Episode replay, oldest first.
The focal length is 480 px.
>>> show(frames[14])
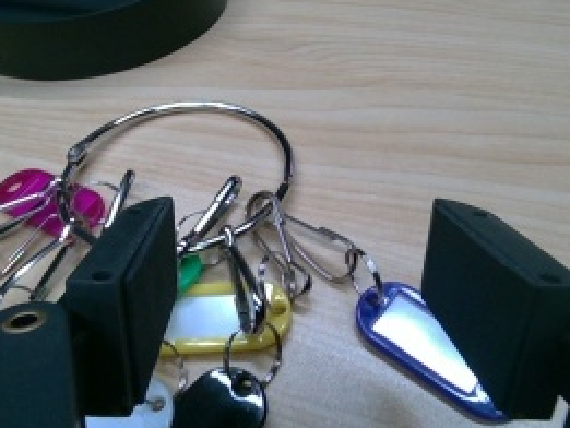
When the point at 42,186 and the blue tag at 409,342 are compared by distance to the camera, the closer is the blue tag at 409,342.
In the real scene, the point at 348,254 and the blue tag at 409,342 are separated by 0.029 m, point to point.
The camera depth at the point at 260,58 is 0.231 m.
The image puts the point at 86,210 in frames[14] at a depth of 0.161 m.
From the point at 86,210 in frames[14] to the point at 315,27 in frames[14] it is 0.154 m.
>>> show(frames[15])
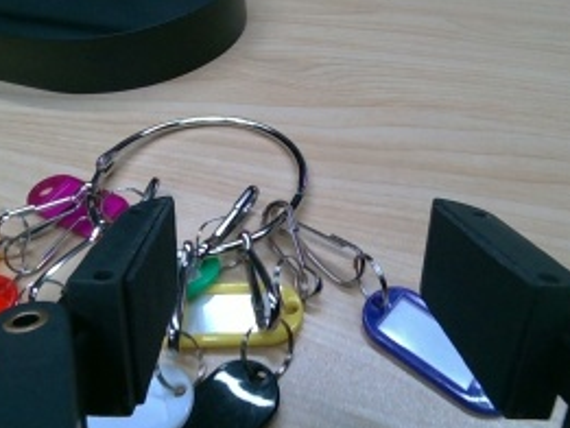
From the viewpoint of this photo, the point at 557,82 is 0.236 m away.
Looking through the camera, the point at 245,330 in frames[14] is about 0.126 m away.
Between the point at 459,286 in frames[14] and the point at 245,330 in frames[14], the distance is 0.058 m.
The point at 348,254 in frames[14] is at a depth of 0.139 m.
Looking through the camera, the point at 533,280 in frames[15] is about 0.071 m away.
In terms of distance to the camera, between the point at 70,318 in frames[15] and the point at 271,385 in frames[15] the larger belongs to the point at 271,385 in frames[15].
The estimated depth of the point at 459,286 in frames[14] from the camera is 0.090 m.
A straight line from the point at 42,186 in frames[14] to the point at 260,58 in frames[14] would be 0.118 m long.
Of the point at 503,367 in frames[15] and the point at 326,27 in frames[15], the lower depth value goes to the point at 503,367 in frames[15].
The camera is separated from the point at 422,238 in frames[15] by 0.169 m.
